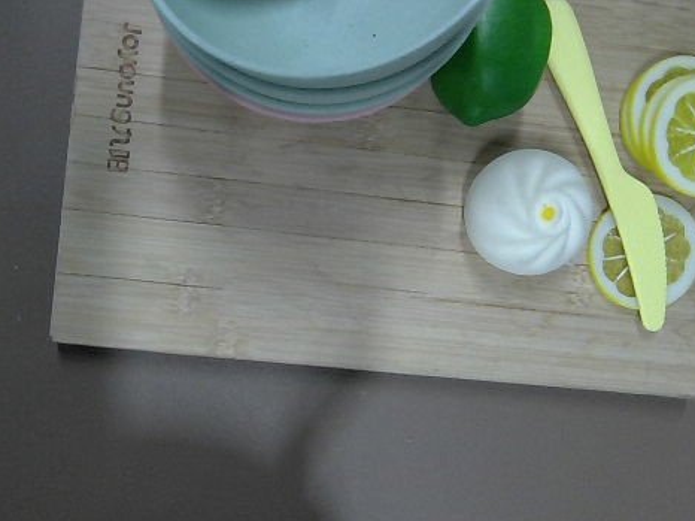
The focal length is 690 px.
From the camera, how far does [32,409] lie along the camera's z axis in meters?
0.336

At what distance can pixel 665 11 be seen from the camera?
358 mm

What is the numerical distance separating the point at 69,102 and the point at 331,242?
0.480ft

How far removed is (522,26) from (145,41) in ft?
0.568

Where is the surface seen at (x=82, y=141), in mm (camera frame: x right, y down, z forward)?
(-126, -57, 320)

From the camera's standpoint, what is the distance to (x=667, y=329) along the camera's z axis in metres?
0.368

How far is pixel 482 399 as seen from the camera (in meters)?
0.366

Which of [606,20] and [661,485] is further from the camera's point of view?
[661,485]

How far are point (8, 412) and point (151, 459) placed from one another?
0.242ft

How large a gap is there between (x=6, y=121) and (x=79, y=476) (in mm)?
179

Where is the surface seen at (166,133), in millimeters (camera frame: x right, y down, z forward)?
(-87, -61, 325)

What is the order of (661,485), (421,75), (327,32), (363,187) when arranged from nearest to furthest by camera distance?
(421,75), (327,32), (363,187), (661,485)

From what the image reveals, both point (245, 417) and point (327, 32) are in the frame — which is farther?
point (245, 417)

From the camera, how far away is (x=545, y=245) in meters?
0.322

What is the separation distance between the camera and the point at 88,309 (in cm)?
32.6

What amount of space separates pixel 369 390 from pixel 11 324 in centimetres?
18.1

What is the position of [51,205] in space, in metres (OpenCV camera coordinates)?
(-0.145, -0.027, 0.331)

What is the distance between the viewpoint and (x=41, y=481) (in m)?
0.339

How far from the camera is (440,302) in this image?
0.350 m

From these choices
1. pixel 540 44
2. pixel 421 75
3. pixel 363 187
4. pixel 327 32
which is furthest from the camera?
pixel 363 187

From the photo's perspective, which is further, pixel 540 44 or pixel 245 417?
pixel 245 417

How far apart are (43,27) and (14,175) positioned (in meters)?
0.074

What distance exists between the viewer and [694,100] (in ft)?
1.133
